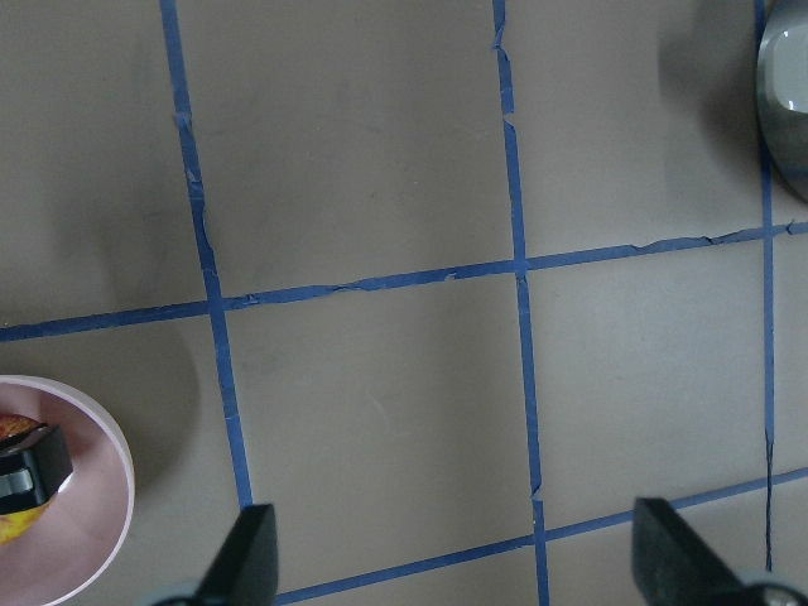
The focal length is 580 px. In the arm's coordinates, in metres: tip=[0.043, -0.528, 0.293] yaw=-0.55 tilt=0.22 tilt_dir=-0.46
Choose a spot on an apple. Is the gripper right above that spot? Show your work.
Apple: pixel (18, 523)
Going straight down, the gripper lands at: (340, 353)
Offset right in the image ≈ -0.202 m
Offset up in the image ≈ -0.083 m
Image right, in the arm's axes = (cos(yaw), sin(yaw)) = (cos(-0.55), sin(-0.55)) = (0.853, -0.523)
Image up, in the arm's axes = (-sin(yaw), cos(yaw)) = (0.523, 0.853)
Move = offset right · image right + offset up · image up = -0.202 · (0.853, -0.523) + (-0.083) · (0.523, 0.853) = (-0.216, 0.035) m
Goal = tip + move = (0.043, -0.528) + (-0.216, 0.035) = (-0.173, -0.493) m
Length of the move = √((-0.216)² + 0.035²) = 0.219 m
Lined up (within 0.02 m)? 0.219 ≥ 0.02, so no
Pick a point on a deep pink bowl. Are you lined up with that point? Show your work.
Deep pink bowl: pixel (77, 537)
Going straight down, the gripper lands at: (340, 353)
Offset right in the image ≈ -0.182 m
Offset up in the image ≈ -0.112 m
Image right, in the arm's axes = (cos(yaw), sin(yaw)) = (cos(-0.55), sin(-0.55)) = (0.853, -0.523)
Image up, in the arm's axes = (-sin(yaw), cos(yaw)) = (0.523, 0.853)
Move = offset right · image right + offset up · image up = -0.182 · (0.853, -0.523) + (-0.112) · (0.523, 0.853) = (-0.214, 0.000) m
Goal = tip + move = (0.043, -0.528) + (-0.214, 0.000) = (-0.171, -0.528) m
Length of the move = √((-0.214)² + 0.000²) = 0.214 m
Lined up (within 0.02 m)? 0.214 ≥ 0.02, so no
